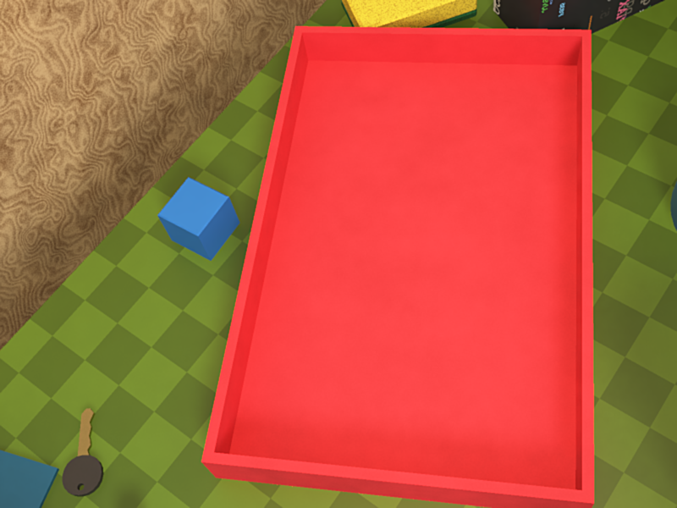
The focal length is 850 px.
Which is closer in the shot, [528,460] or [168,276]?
[528,460]

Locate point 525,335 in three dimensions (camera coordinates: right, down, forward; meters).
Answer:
(0.110, 0.048, 0.503)

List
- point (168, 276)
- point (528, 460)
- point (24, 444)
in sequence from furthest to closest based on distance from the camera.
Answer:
point (168, 276) > point (24, 444) > point (528, 460)

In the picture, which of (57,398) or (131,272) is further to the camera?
(131,272)

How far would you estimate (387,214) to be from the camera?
0.56m

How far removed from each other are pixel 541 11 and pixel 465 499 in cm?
32.0

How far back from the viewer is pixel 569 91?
587 mm

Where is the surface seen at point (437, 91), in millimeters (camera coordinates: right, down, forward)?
(70, -115, 602)

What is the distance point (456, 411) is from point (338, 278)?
112 mm

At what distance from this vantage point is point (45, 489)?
1.616ft

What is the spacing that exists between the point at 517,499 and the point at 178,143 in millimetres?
577

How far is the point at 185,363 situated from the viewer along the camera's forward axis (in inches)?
20.64

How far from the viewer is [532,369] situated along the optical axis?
49.2 centimetres

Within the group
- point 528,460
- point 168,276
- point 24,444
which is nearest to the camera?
point 528,460

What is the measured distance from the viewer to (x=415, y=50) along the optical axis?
60.6 centimetres

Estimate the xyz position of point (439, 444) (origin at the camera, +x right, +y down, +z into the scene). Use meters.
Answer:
(0.056, 0.107, 0.477)

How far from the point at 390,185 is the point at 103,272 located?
19.8 centimetres

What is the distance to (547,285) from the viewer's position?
0.52 meters

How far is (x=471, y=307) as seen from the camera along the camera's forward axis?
516 millimetres

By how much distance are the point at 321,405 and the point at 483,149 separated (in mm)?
205

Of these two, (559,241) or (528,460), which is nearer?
(528,460)

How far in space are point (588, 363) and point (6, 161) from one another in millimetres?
501

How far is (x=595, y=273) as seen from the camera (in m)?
0.52
